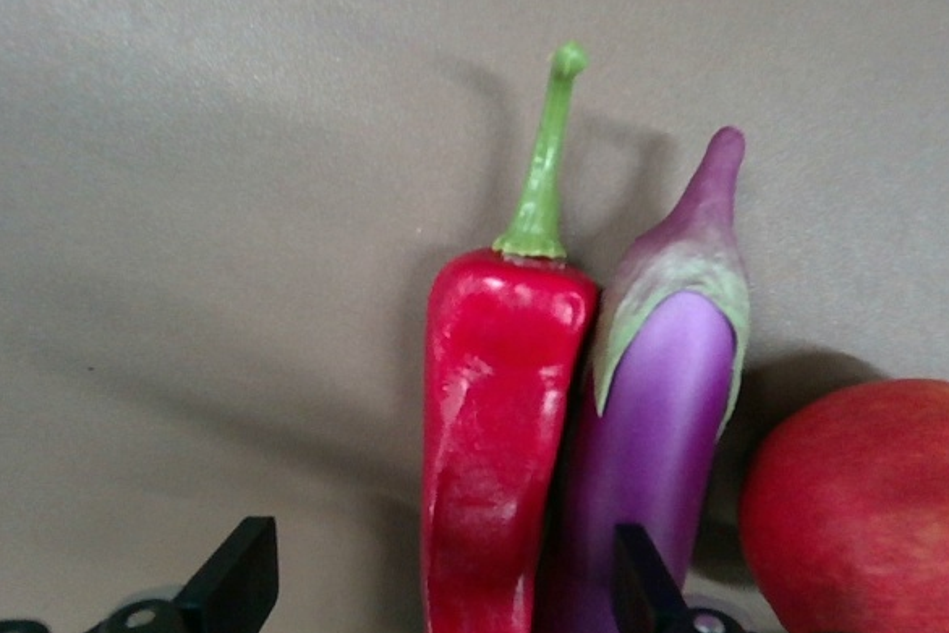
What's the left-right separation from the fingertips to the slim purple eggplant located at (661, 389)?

Should be 4.9 cm right.

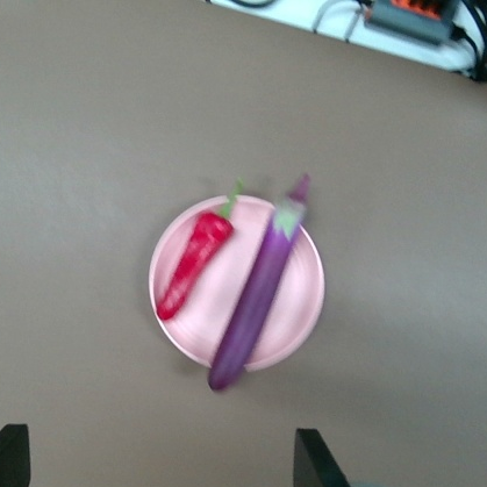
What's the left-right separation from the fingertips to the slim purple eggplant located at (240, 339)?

Should be 6.3 cm right.

